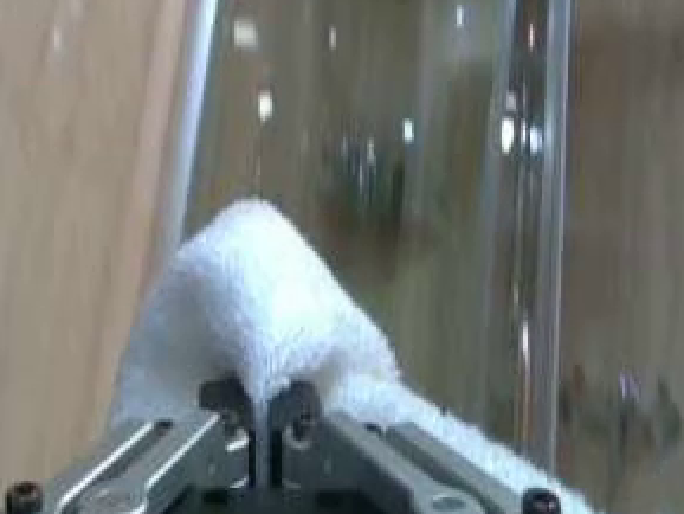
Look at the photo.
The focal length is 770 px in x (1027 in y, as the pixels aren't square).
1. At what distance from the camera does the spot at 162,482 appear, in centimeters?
13.9 centimeters.
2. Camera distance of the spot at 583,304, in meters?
1.655 meters.
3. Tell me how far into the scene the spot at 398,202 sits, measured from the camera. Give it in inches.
35.7 inches.
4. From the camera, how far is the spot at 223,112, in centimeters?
96.8 centimeters.
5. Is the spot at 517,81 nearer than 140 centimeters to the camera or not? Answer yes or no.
Yes.
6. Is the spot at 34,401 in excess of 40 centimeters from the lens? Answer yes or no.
Yes.
